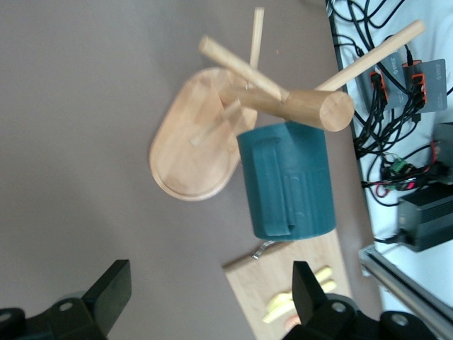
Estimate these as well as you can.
Aligning the TCP with the cup at <287, 180> requires a shift to the right.
In the pointing direction, the distance still to close between the jaws and the cup at <287, 180> is 5.7cm.
Seen from the hand camera, aiming at the cup at <287, 180> calls for a shift up.
